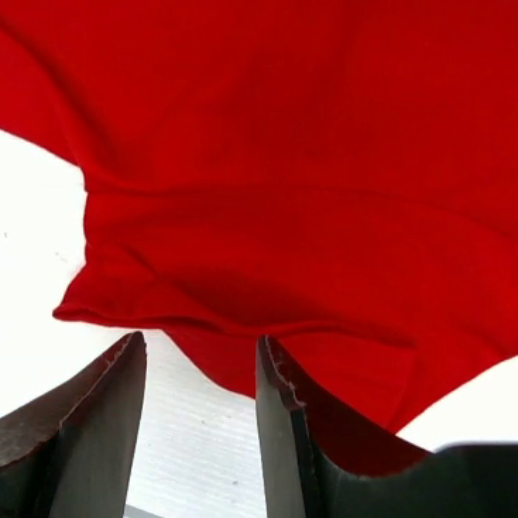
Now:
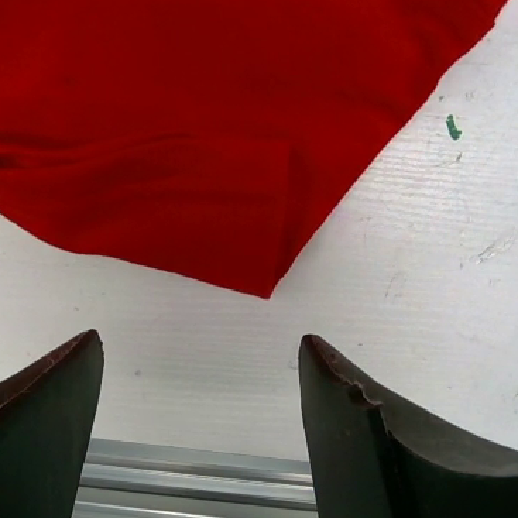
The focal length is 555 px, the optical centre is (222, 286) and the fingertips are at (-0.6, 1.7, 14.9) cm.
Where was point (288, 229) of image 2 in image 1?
[399, 409]
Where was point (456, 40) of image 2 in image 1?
out of view
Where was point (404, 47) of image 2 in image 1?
out of view
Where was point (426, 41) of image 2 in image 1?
out of view
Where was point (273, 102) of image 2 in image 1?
[412, 319]
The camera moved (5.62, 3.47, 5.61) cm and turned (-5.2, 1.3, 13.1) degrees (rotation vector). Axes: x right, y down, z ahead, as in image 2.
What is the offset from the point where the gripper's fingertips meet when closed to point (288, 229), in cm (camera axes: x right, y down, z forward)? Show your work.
Match in image 1: (399, 409)
Lens distortion: small
With the camera's turn undone = (399, 409) rotated by (5.2, -1.3, -13.1) degrees = (400, 316)
Shift in x = 400 - 288 = 112 px
Pixels from centre = 400 - 222 = 178 px
Depth = (focal length * move right - pixels from centre * move ahead) / shift = (555 * 5.62 - 178 * 5.61) / 112 = (3119.1 - 998.58) / 112 = 2120.52 / 112 = 18.9 cm
Right of the camera = (x - centre x) * depth / focal length = (288 - 222) * 18.9 / 555 = 2.2 cm
Down from the camera = (y - centre y) * depth / focal length = (229 - 286) * 18.9 / 555 = -1.9 cm
Offset = (right, down, depth) - fingertips = (2.2, -1.9, 18.9) - (-0.6, 1.7, 14.9) = (2.8, -3.6, 4.0) cm
Between the fingers? no
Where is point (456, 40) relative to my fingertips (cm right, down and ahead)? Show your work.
Match in image 1: out of view, so can't triangulate
Estimated depth: about 15.3 cm
Right of the camera = (x - centre x) * depth / focal length = (456 - 222) * 15.3 / 555 = 6.5 cm
Down from the camera = (y - centre y) * depth / focal length = (40 - 286) * 15.3 / 555 = -6.8 cm
Offset = (right, down, depth) - fingertips = (6.5, -6.8, 15.3) - (-0.6, 1.7, 14.9) = (7.1, -8.5, 0.4) cm
Between the fingers? no
